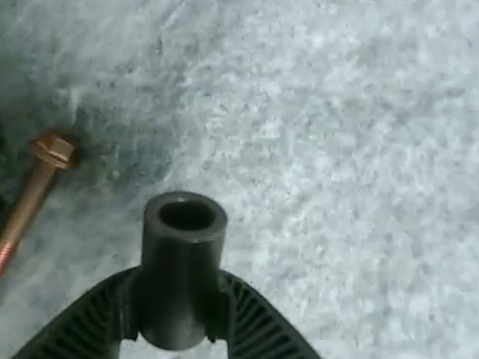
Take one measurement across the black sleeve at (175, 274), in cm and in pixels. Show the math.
Real size ≈ 4.2 cm
Endpoints: (175, 192), (175, 350)
Apparent size = 350 - 192 = 158 px
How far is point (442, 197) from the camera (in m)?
0.17
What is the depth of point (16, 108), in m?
0.18
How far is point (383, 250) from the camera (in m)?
0.18
